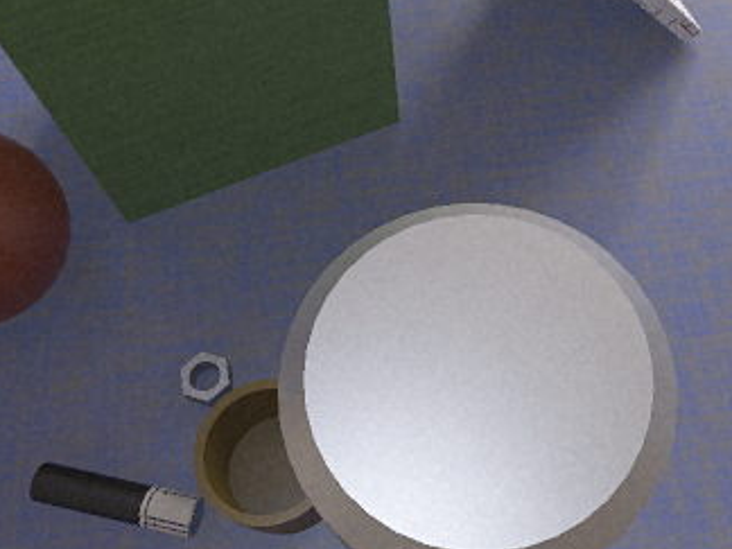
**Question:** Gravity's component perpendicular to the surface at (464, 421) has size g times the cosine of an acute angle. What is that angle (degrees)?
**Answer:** 0

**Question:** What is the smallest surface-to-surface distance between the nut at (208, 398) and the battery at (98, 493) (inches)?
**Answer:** 1.0

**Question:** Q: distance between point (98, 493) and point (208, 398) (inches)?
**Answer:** 1.4

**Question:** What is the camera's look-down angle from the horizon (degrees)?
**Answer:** 66

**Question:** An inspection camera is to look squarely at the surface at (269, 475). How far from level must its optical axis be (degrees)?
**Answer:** 90

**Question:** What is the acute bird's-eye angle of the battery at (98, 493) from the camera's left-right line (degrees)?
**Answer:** 15

